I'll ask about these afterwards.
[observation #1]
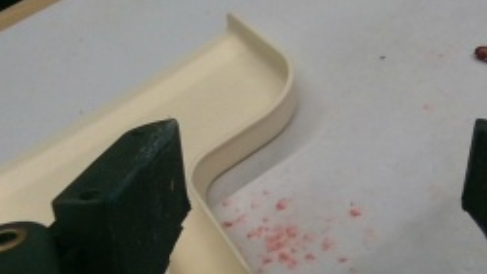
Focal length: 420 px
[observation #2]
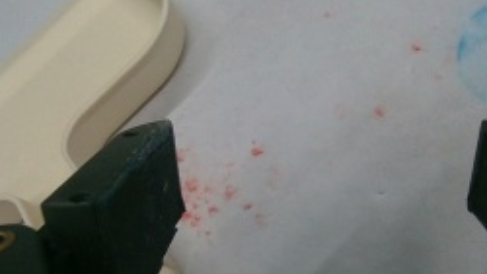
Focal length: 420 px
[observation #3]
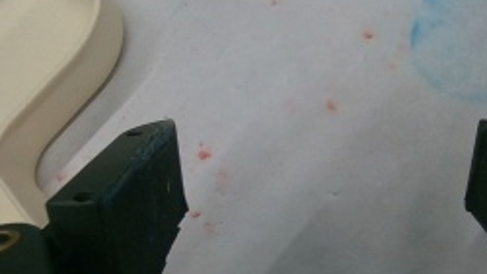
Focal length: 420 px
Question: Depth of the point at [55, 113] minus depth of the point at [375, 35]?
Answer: about 26mm

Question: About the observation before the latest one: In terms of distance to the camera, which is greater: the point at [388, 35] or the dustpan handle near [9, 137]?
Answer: the dustpan handle near [9, 137]

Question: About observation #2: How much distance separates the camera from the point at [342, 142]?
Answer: about 143mm

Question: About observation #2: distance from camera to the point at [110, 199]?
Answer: about 77mm

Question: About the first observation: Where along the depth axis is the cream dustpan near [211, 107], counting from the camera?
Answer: about 238mm

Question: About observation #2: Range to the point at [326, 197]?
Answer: about 136mm

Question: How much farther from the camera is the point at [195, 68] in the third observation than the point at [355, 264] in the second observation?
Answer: 46mm

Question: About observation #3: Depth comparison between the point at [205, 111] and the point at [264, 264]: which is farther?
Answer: the point at [205, 111]

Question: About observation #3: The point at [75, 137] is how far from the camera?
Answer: about 175mm

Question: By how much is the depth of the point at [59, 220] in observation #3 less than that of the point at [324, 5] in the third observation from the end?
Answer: 196mm

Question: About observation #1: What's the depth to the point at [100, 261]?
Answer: about 78mm

